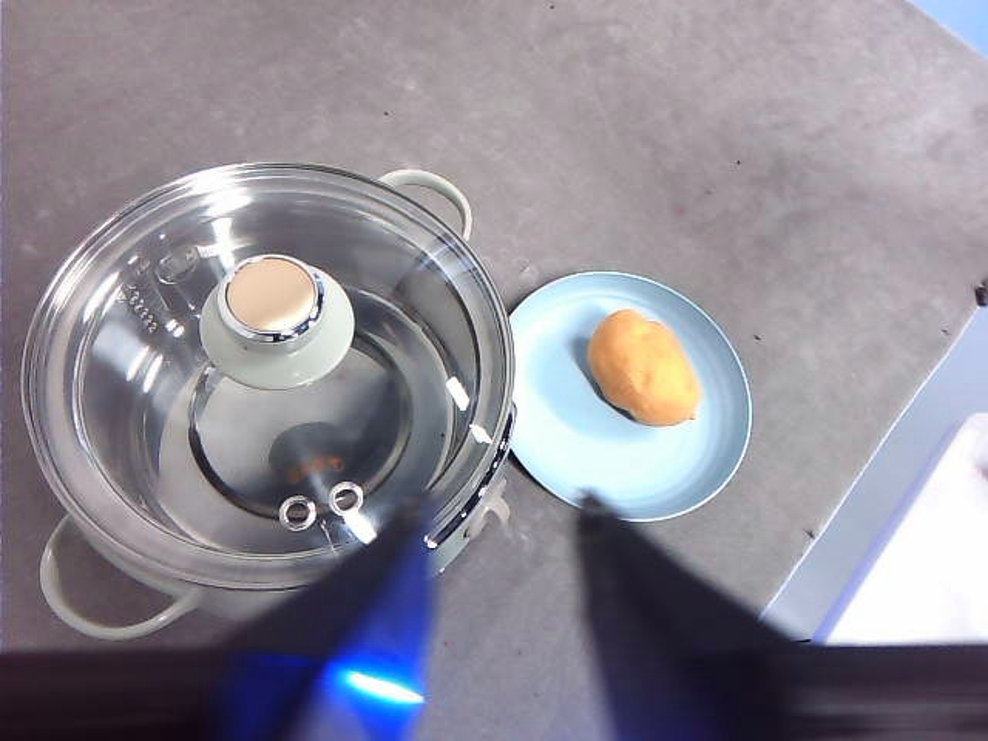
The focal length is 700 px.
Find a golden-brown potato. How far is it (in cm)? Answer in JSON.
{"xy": [642, 366], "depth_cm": 49.9}
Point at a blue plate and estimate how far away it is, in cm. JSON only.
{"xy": [680, 463], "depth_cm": 52.5}
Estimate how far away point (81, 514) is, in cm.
32.5
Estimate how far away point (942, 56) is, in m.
0.774
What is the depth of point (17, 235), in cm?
51.4
